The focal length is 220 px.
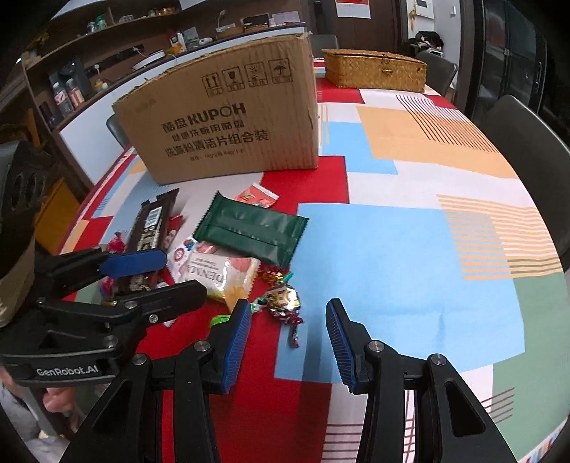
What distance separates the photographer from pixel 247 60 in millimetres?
132

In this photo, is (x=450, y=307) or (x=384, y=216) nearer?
(x=450, y=307)

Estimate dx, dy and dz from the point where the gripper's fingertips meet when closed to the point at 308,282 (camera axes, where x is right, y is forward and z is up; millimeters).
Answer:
(14, 36, 8)

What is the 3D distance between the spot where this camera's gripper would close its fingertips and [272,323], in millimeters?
32

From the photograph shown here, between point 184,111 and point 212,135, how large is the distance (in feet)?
0.140

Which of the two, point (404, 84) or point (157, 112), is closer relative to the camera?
point (157, 112)

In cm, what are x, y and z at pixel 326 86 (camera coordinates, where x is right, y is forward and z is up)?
(9.3, 43.2, 39.2)

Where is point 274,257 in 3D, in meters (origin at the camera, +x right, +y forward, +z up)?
(-0.011, 0.173, -0.010)

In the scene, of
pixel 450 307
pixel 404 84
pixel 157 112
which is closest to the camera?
pixel 450 307

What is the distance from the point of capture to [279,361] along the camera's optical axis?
0.134 metres

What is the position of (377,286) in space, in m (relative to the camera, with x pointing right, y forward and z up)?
(0.067, 0.154, -0.031)

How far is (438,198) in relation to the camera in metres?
0.191

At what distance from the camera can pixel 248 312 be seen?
0.373 ft

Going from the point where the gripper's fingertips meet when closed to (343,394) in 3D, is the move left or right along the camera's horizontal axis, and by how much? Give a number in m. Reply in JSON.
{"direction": "right", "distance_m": 0.034}

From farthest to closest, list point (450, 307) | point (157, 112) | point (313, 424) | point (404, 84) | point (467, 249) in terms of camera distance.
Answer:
1. point (404, 84)
2. point (157, 112)
3. point (467, 249)
4. point (450, 307)
5. point (313, 424)

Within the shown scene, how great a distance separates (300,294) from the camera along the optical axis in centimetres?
16.0

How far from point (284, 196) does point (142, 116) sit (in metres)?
0.193

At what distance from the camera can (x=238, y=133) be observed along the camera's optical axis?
0.662 feet

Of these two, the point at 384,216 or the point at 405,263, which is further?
the point at 384,216

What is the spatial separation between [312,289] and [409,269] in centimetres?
8.0

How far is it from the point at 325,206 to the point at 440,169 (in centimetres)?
16.6

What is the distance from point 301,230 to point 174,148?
7.24 inches

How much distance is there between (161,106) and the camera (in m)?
0.168

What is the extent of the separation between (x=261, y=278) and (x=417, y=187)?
0.187 metres

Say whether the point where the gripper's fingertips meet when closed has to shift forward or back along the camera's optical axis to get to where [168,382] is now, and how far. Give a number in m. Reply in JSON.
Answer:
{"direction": "back", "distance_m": 0.068}

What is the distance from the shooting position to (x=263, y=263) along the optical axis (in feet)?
0.581

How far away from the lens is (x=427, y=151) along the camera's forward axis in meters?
0.238
